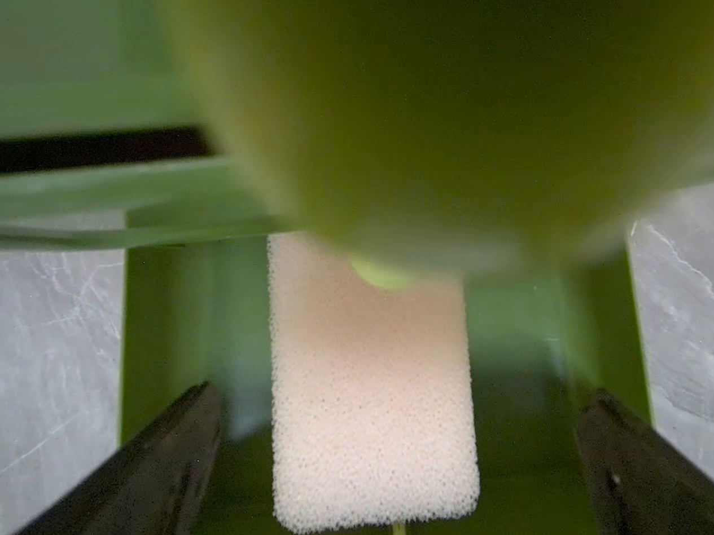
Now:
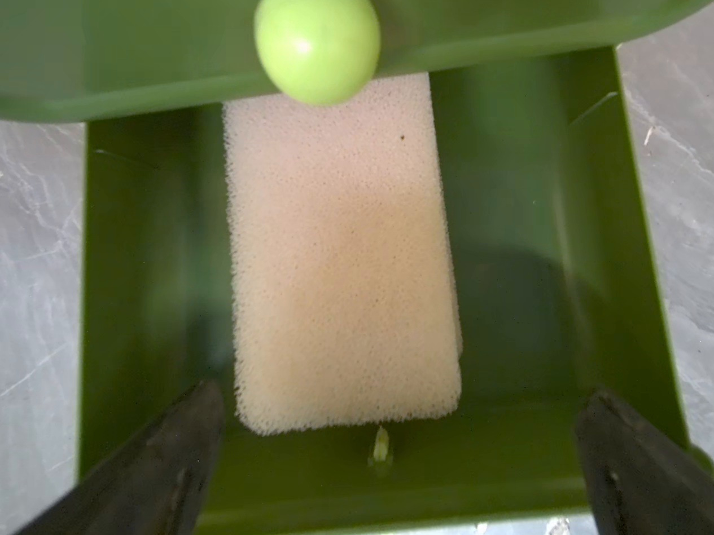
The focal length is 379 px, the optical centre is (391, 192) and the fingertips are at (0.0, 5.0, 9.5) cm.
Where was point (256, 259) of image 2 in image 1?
[295, 363]
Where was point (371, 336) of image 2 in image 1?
[400, 440]
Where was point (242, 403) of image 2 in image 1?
[279, 503]
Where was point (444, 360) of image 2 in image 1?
[465, 463]
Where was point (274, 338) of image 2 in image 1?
[310, 441]
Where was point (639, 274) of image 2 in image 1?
[626, 353]
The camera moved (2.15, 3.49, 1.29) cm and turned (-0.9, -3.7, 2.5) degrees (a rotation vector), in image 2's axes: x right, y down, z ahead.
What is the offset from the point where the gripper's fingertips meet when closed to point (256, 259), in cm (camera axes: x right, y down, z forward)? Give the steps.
Match in image 1: (295, 363)
Lens distortion: small
Corrected for the turn = (295, 363) rotated by (0.9, 3.7, -2.5) degrees = (328, 357)
Parallax in y = 357 - 259 = 98 px
Pixels from centre = 357 - 192 = 165 px
Depth = (focal length · move down - pixels from centre · move ahead) / parallax = (379 · 3.49 - 165 · 1.29) / 98 = (1322.71 - 212.85) / 98 = 1109.86 / 98 = 11.3 cm
Right of the camera = (x - centre x) · depth / focal length = (256 - 391) · 11.3 / 379 = -4.0 cm
Down from the camera = (y - centre y) · depth / focal length = (259 - 192) · 11.3 / 379 = 2.0 cm
From the fingertips = (right, down, depth) - fingertips = (-4.0, 2.0, 11.3) - (0.0, 5.0, 9.5) = (-4.0, -3.0, 1.8) cm
Would closing now pinch that exact spot? no
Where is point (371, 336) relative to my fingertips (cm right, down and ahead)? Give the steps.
Match in image 1: (400, 440)
Lens distortion: small, but non-square pixels can throw off triangulation
Depth by eye ≈ 12.0 cm
Right of the camera ≈ -0.6 cm
Down from the camera ≈ 4.3 cm
From the fingertips = (right, down, depth) - fingertips = (-0.6, 4.3, 12.0) - (0.0, 5.0, 9.5) = (-0.6, -0.7, 2.5) cm
Would closing now pinch that exact spot? no
